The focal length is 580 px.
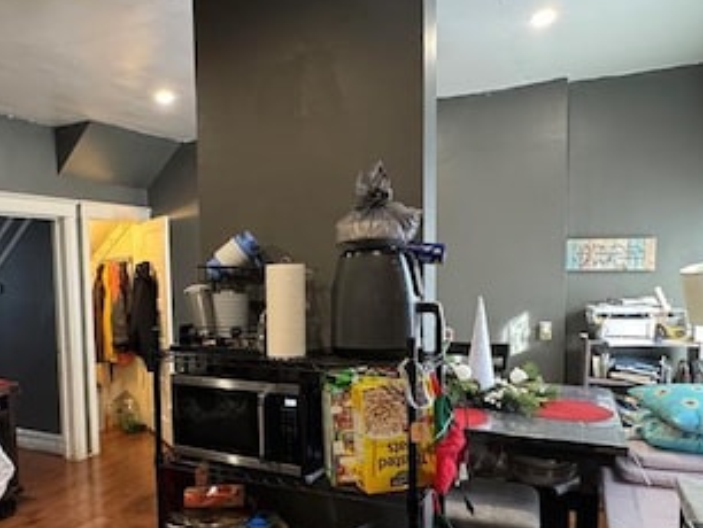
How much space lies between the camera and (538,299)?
409 centimetres

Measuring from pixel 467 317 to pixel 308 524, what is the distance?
8.56 ft

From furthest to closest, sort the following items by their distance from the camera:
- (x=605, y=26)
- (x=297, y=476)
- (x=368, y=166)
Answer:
(x=605, y=26), (x=368, y=166), (x=297, y=476)

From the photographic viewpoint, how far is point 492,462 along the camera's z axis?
246 centimetres

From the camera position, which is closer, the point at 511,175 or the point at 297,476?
the point at 297,476

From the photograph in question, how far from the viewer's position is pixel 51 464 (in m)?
4.03

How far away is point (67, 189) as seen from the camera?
415 cm

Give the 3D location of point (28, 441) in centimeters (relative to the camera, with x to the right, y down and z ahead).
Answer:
(-273, 151, 443)

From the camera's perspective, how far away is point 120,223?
16.8 feet

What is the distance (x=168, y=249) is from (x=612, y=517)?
3.73 m

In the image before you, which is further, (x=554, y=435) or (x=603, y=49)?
(x=603, y=49)

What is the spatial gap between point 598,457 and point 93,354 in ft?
11.7

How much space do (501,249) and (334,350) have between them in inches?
108

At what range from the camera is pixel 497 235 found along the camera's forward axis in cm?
415

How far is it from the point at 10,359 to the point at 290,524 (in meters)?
3.75

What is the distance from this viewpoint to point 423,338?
173 cm

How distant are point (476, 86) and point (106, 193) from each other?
2.87 meters

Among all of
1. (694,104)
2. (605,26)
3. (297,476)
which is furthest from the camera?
(694,104)

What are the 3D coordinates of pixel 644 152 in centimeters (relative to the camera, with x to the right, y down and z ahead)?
(174, -65, 402)

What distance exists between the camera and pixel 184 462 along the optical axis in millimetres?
1615

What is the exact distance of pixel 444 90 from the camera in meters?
4.03

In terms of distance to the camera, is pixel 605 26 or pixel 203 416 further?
pixel 605 26

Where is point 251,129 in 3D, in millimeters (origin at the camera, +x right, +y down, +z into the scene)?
(-344, -429, 1927)
